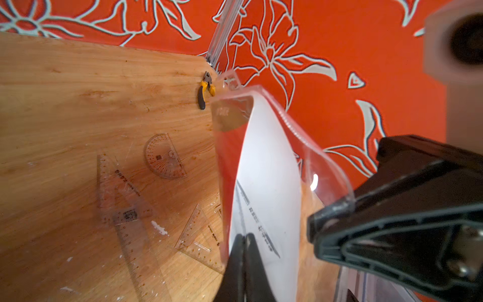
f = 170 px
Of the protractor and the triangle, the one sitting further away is the protractor.
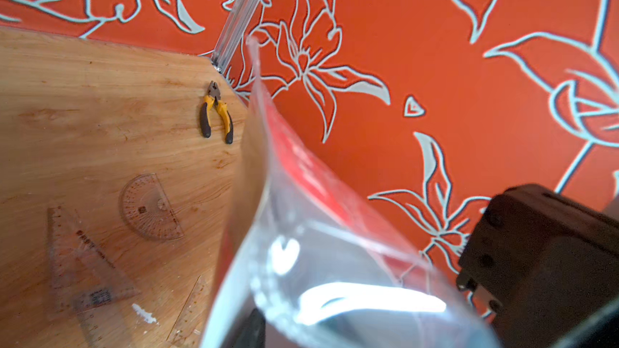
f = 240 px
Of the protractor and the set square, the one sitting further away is the protractor.
